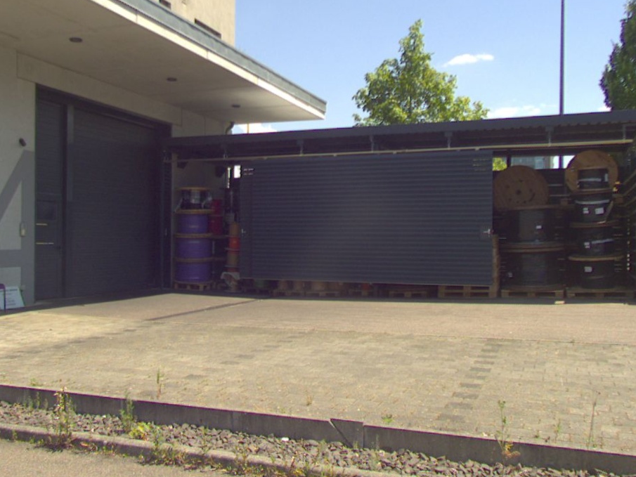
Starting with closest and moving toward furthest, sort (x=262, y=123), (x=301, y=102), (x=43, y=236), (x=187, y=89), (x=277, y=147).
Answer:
(x=43, y=236)
(x=187, y=89)
(x=277, y=147)
(x=301, y=102)
(x=262, y=123)

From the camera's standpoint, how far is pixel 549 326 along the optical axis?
10.4m

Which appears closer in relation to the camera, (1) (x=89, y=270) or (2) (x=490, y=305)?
(2) (x=490, y=305)

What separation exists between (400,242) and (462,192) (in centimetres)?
163

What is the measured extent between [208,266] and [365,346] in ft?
31.9

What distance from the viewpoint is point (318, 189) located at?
15.8 metres

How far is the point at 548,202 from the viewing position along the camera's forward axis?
17.2 meters

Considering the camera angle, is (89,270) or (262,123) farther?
(262,123)

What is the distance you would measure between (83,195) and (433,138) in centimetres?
785

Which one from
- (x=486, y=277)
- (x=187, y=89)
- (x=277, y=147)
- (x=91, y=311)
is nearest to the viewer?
(x=91, y=311)

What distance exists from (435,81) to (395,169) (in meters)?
8.42

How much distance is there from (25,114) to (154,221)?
5.49m

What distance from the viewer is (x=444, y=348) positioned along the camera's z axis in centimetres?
836

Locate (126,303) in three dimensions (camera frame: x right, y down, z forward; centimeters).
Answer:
(-398, 130, 1422)

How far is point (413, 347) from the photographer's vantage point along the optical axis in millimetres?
8557

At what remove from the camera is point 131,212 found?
16.7 m

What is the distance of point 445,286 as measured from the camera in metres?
14.9

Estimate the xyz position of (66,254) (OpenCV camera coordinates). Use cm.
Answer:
(-529, 33, 1429)

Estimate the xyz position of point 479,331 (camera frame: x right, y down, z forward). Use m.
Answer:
(2.18, 1.25, 9.89)

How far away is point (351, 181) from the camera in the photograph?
15.5 m

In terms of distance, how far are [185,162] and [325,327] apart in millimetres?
7846

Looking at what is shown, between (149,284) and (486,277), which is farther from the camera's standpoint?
(149,284)

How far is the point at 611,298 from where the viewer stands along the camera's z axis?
1444 cm
